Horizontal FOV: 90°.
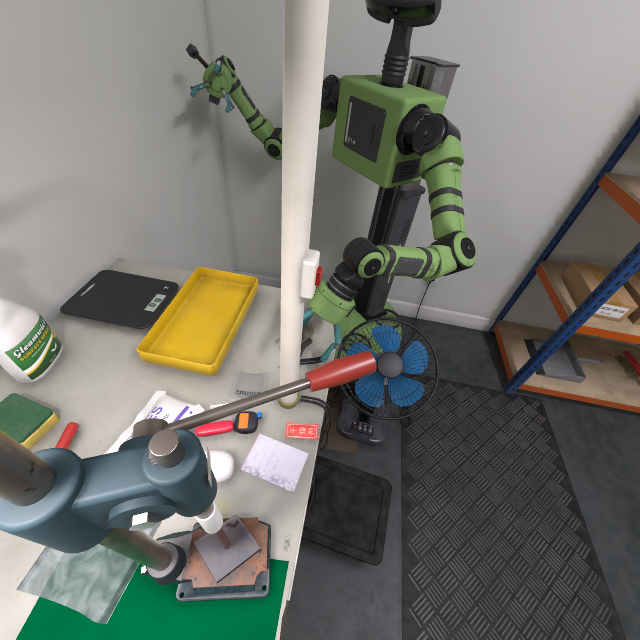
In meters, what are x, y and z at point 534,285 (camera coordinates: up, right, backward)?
(0.181, 1.125, -1.676)

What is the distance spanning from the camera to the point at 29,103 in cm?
62.7

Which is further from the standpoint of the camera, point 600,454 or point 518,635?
point 600,454

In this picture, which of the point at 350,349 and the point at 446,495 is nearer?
the point at 350,349

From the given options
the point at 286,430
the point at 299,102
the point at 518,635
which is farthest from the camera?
the point at 518,635

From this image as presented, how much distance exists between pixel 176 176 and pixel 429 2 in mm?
908

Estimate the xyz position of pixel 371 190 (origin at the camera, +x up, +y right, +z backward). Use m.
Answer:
(0.599, 0.238, -1.477)

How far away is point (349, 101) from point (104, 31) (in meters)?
0.622

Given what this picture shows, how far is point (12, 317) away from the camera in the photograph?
56.4cm

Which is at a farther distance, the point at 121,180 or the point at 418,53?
the point at 418,53

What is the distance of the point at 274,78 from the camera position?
4.069 ft

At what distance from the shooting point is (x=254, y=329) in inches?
30.73

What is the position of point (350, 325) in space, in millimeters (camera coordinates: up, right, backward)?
(-26, 146, -1529)

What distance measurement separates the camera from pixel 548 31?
102.5 cm

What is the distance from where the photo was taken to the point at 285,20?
241 mm

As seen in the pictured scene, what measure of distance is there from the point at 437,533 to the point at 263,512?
0.959 m

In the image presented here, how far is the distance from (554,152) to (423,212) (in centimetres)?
52.2

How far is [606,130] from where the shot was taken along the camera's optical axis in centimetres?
117.5

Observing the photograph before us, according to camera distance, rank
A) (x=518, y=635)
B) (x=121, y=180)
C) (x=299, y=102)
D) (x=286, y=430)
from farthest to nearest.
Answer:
(x=518, y=635), (x=121, y=180), (x=286, y=430), (x=299, y=102)

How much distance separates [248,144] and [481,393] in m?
1.631

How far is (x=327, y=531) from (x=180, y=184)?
132.4 centimetres

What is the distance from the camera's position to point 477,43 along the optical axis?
1.073 metres

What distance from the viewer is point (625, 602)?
1.084 m
